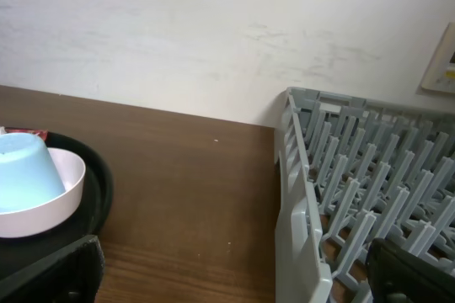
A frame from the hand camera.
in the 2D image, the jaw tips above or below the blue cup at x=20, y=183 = below
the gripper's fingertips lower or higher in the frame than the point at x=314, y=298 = higher
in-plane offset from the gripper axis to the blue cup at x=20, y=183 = 20.5 centimeters left / 6.7 centimeters down
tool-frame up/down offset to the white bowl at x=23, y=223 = 10.5 centimeters down
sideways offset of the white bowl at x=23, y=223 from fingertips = 20.5 centimeters left
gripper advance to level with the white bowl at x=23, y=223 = 13.9 centimeters
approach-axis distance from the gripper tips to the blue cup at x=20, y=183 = 15.2 centimeters
